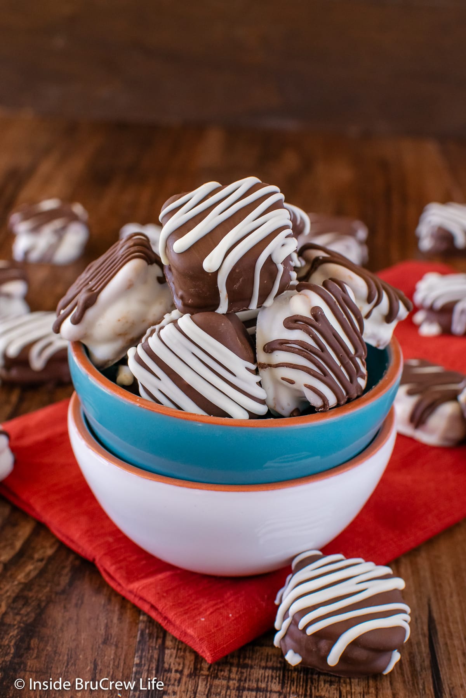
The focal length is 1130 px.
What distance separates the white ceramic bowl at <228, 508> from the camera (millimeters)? 396 mm
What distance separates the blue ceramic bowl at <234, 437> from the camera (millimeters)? 385 mm
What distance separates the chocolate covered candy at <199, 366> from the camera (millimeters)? 392 mm
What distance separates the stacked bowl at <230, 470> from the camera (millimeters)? 395 mm
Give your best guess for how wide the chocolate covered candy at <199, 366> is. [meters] 0.047 m
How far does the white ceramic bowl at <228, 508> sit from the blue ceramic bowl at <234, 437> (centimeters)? 2.8 cm
